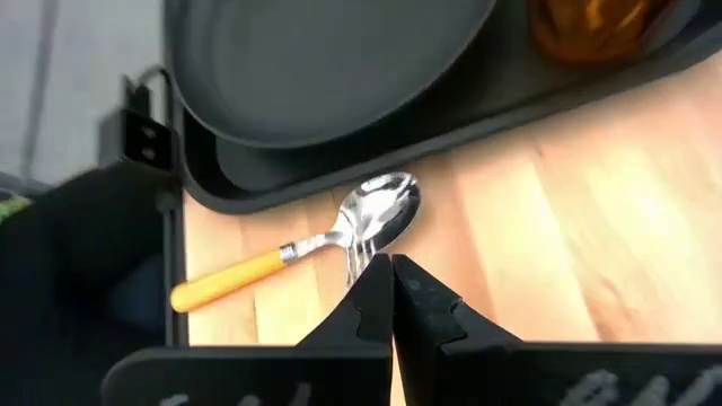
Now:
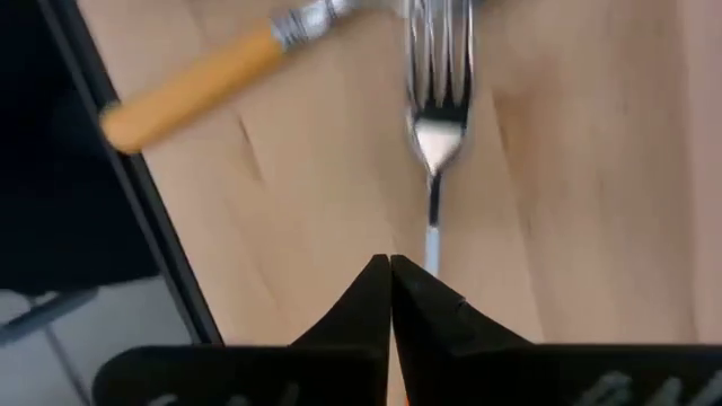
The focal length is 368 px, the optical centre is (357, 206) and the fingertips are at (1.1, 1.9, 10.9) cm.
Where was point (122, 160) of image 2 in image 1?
[173, 317]
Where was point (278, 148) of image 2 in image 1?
[271, 319]
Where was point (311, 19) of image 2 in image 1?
[301, 247]
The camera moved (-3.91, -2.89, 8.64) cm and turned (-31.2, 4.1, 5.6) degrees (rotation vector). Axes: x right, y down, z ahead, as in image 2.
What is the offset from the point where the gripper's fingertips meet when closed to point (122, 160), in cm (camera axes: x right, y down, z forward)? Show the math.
Match in image 1: (173, 317)
Lens distortion: small, but the point shifts too little to triangulate reliably
Depth ≈ 16.0 cm
Right of the camera = (x − centre x) × depth ÷ focal length = (122 − 357) × 16.0 ÷ 368 = -10.2 cm
Down from the camera = (y − centre y) × depth ÷ focal length = (160 − 206) × 16.0 ÷ 368 = -2.0 cm
Offset = (right, down, depth) − fingertips = (-10.2, -2.0, 16.0) − (1.1, 1.9, 10.9) = (-11.3, -3.9, 5.1) cm
Between the fingers? no
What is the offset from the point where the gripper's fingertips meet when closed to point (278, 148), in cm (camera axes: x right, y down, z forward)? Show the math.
Match in image 1: (271, 319)
Lens distortion: small
Corrected for the turn = (271, 319) rotated by (31.2, -4.1, -5.6) degrees = (246, 123)
Parallax in x = 246 − 278 = -32 px
Pixels from centre = 246 − 357 = -111 px
Depth = (focal length × move right − pixels from centre × move ahead) ÷ parallax = (368 × (-3.91) − (-111) × 8.64) ÷ (-32) = (-1438.88 − (-959.04)) ÷ (-32) = -479.84 ÷ (-32) = 15.0 cm
Right of the camera = (x − centre x) × depth ÷ focal length = (278 − 357) × 15.0 ÷ 368 = -3.2 cm
Down from the camera = (y − centre y) × depth ÷ focal length = (148 − 206) × 15.0 ÷ 368 = -2.4 cm
Offset = (right, down, depth) − fingertips = (-3.2, -2.4, 15.0) − (1.1, 1.9, 10.9) = (-4.3, -4.3, 4.1) cm
Between the fingers? no
